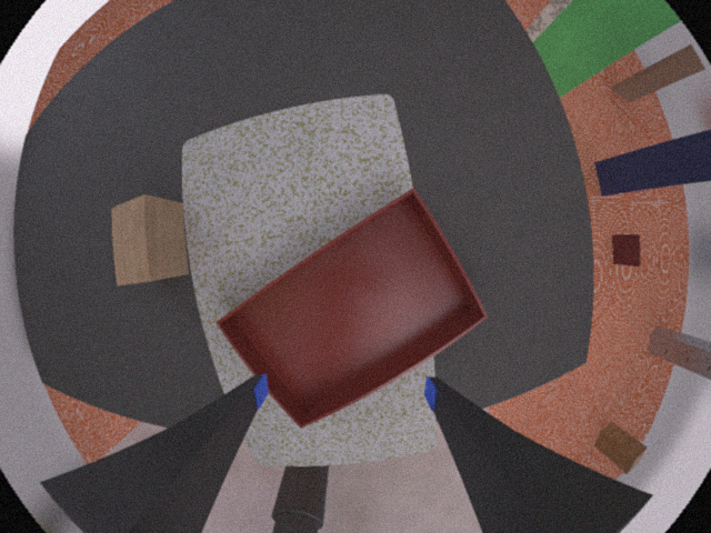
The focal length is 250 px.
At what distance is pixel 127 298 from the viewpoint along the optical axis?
25.0cm

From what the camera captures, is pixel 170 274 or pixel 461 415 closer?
pixel 461 415

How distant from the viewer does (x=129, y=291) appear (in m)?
0.249

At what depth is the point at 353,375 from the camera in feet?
0.841

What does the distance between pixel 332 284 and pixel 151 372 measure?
30.2 centimetres

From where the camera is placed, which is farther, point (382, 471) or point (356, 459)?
point (382, 471)

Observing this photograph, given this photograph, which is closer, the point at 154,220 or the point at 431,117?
the point at 154,220

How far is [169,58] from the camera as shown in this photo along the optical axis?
0.221 m

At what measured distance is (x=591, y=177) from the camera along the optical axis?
1117 mm

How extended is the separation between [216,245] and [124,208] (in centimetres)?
11.3

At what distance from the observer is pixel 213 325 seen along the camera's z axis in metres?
0.254

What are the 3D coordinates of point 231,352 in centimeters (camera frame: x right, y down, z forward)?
(-14.2, 9.9, 25.6)

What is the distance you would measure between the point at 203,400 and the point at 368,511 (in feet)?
1.492

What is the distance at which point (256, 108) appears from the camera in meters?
0.235

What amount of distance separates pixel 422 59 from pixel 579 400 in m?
2.374

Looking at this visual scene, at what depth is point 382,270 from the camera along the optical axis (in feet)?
0.812

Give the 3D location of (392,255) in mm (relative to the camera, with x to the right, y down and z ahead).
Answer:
(36, -10, 247)

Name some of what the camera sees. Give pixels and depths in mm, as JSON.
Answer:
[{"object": "block", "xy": [149, 240], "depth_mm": 183}, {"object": "tray", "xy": [356, 312], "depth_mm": 251}]
